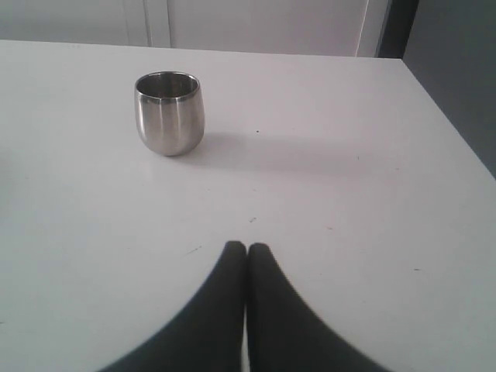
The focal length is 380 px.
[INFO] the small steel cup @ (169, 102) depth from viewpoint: 38.5 cm.
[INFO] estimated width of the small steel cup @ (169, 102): 7.3 cm.
